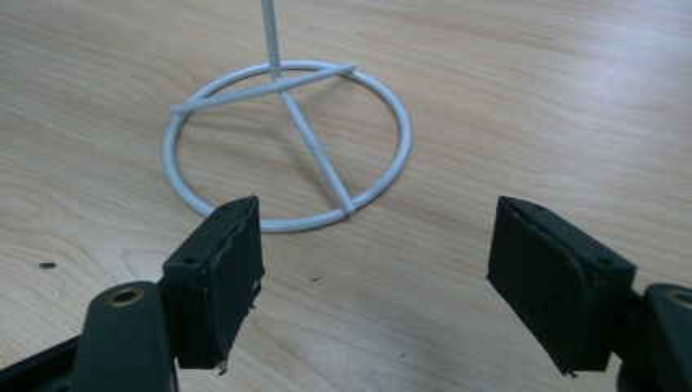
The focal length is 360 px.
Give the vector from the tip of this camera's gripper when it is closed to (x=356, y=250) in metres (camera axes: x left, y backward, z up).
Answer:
(0.004, -0.043, -0.018)

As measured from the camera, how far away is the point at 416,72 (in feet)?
0.795

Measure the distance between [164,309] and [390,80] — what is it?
20.8 cm

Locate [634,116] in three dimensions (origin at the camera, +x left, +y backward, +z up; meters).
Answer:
(-0.176, -0.214, 0.048)

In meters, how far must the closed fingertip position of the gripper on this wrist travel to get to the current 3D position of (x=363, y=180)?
0.070

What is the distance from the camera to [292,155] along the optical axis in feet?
0.628

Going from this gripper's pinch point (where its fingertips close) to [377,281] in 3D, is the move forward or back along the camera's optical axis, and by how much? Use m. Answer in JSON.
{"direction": "forward", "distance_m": 0.034}

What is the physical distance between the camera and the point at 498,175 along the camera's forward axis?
18.4 cm

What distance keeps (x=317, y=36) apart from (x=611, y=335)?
10.37 inches

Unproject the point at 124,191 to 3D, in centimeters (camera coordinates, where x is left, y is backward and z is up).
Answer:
(10.9, -17.5, 0.2)

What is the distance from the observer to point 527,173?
0.185 meters

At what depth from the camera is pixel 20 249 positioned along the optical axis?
0.155 metres

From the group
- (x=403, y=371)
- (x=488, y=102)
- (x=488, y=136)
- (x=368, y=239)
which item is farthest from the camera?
(x=488, y=102)

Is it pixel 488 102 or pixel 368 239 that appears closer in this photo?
pixel 368 239

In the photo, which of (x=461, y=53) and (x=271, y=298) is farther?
(x=461, y=53)

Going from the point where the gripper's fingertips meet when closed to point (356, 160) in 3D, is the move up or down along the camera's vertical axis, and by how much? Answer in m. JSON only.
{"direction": "up", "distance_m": 0.025}

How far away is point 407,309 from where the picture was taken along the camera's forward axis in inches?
5.49

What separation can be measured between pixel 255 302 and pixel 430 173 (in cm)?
10.5

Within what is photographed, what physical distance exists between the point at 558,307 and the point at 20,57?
1.145 feet

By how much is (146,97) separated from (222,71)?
0.169 feet

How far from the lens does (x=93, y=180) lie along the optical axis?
0.590 ft

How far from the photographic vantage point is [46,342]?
0.131 meters

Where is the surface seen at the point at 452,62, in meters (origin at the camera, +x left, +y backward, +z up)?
(-0.076, -0.250, 0.094)

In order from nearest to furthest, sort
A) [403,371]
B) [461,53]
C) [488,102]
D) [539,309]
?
[539,309] → [403,371] → [488,102] → [461,53]

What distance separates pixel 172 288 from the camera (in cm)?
6.4

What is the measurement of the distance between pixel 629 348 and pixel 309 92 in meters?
0.203
